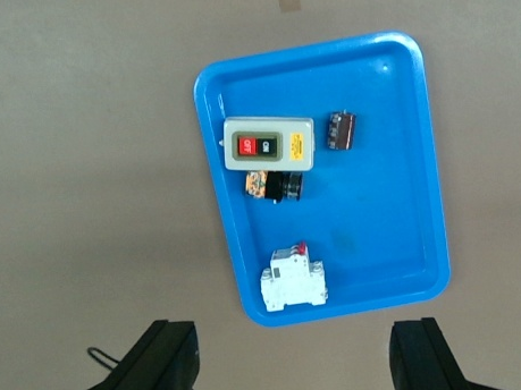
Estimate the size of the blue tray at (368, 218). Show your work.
Actual size ≈ 33.0 cm
Edges: (302, 46), (350, 313)
Size in pixels = √((350 − 302)² + (313 − 46)²) = 271 px
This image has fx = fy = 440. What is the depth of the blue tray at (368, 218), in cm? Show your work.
Distance = focal length × actual size ÷ size in pixels = 440 × 33.0 ÷ 271 = 53.6 cm
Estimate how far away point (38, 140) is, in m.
0.53
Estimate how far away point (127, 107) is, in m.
0.53
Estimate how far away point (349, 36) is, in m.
0.51
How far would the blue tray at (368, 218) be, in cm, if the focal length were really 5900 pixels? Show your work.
Distance = focal length × actual size ÷ size in pixels = 5900 × 33.0 ÷ 271 = 718.5 cm
